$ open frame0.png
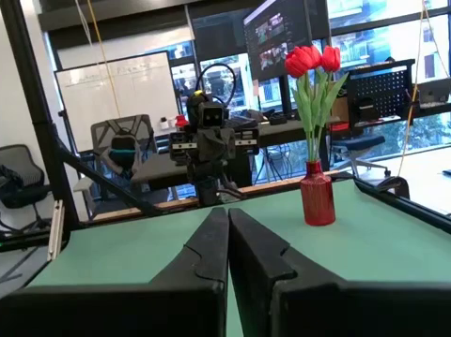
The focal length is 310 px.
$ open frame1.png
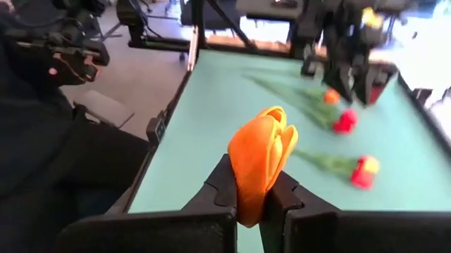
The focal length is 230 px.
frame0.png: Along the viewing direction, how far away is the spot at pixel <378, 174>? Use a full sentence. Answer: The picture puts the spot at pixel <378, 174> at a depth of 3.57 m.
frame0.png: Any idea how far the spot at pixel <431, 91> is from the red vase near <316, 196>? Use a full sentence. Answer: Measured point to point, the spot at pixel <431, 91> and the red vase near <316, 196> are 2.72 m apart.
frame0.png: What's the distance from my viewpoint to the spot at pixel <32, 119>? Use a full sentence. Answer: Seen from the camera, the spot at pixel <32, 119> lies at a depth of 0.69 m.
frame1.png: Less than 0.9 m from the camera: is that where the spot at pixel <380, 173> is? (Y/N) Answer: Y
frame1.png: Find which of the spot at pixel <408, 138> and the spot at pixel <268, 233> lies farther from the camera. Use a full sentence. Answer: Between the spot at pixel <408, 138> and the spot at pixel <268, 233>, the greater distance from the camera belongs to the spot at pixel <408, 138>.
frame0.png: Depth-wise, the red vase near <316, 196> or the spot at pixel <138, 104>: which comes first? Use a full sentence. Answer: When the red vase near <316, 196> and the spot at pixel <138, 104> are compared by distance to the camera, the closer is the red vase near <316, 196>.
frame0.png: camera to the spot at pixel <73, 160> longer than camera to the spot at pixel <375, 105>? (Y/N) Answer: N
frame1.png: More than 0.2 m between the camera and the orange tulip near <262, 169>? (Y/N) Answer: N
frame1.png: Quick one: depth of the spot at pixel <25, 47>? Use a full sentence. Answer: The distance from the camera to the spot at pixel <25, 47> is 0.45 m.
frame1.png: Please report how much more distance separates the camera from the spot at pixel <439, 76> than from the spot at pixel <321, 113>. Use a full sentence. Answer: Relative to the spot at pixel <321, 113>, the spot at pixel <439, 76> is further back by 1.77 m.
